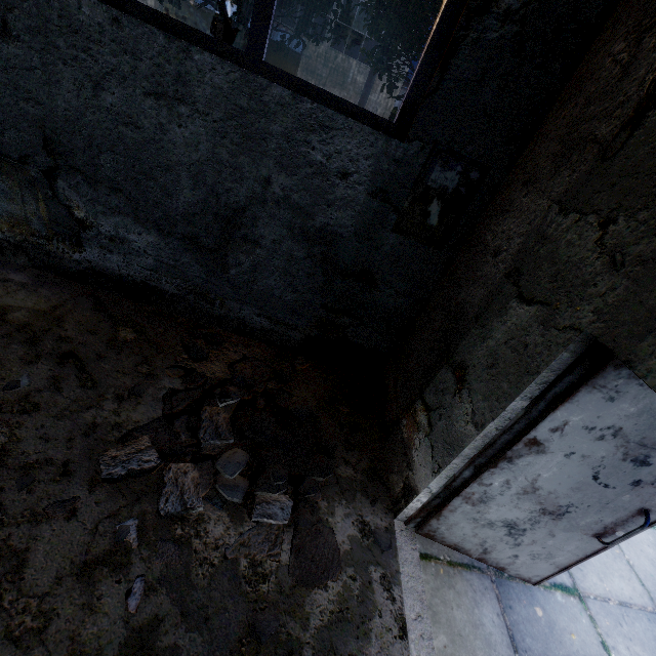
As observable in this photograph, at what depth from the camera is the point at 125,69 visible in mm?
2672

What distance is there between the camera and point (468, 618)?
259 centimetres

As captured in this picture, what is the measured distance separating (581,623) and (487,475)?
197 cm

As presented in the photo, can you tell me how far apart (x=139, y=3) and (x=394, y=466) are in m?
4.40

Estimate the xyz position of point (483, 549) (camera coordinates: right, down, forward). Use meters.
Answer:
(1.33, 1.90, 2.81)

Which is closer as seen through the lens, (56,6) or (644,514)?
(644,514)

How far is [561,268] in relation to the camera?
205 centimetres

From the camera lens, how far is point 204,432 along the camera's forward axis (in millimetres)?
2803

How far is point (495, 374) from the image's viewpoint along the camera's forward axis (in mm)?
2295

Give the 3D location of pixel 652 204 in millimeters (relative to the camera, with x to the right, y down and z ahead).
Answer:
(1618, -616, 1636)

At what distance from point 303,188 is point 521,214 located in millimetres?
1888

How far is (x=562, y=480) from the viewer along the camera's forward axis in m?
2.25

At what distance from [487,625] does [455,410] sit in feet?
5.68

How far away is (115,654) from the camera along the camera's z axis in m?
1.72

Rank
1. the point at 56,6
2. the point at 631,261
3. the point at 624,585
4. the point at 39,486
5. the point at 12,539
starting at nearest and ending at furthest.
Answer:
the point at 631,261 → the point at 12,539 → the point at 39,486 → the point at 56,6 → the point at 624,585

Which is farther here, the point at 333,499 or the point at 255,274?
the point at 255,274

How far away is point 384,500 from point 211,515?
1529 mm

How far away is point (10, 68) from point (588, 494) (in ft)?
18.1

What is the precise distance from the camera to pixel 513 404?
82.0 inches

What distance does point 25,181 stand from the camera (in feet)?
10.5

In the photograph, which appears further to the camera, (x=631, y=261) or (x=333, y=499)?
(x=333, y=499)

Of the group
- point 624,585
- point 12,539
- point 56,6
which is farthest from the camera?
point 624,585

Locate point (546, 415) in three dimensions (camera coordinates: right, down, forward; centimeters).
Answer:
(136, 54, 204)
